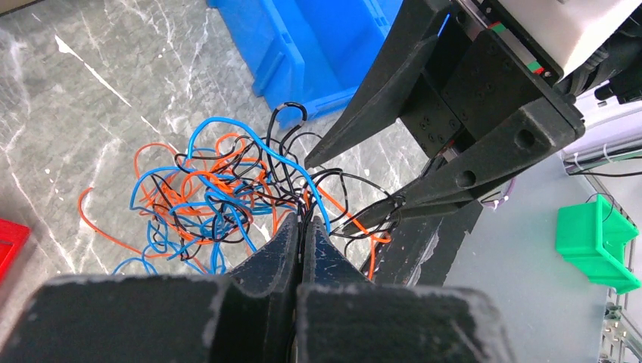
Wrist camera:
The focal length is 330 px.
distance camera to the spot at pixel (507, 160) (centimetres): 14
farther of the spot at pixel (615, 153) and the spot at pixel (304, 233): spot at pixel (615, 153)
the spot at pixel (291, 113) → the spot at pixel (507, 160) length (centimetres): 29
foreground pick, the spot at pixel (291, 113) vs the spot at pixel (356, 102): spot at pixel (356, 102)
